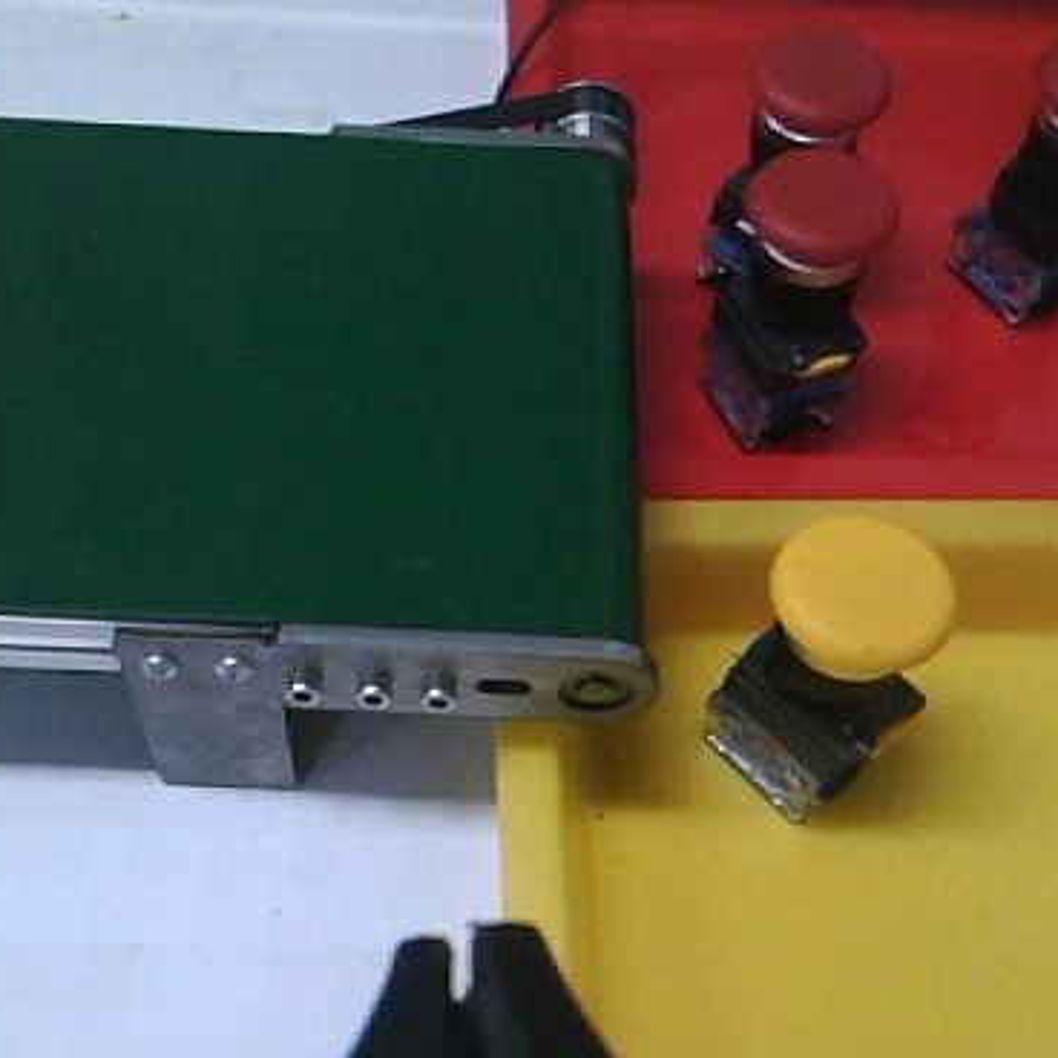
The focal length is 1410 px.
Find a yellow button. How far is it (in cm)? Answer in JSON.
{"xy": [863, 596], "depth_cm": 28.9}
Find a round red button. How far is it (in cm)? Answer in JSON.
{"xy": [820, 79], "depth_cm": 37.0}
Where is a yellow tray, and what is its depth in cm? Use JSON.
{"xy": [1019, 1033], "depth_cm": 31.9}
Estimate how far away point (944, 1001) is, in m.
0.323
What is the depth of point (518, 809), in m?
0.313
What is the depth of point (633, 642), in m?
0.292
